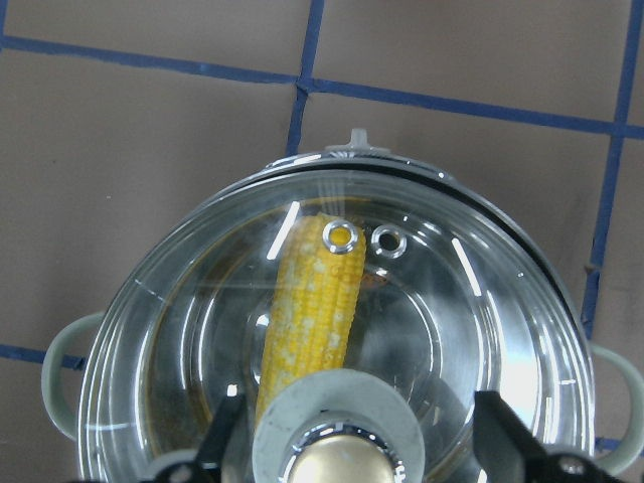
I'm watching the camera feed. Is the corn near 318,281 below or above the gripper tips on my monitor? above
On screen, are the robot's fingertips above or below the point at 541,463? above
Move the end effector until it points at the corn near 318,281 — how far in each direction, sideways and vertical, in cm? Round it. 2 cm to the left, 3 cm up
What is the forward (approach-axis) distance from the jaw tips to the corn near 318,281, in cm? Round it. about 10 cm
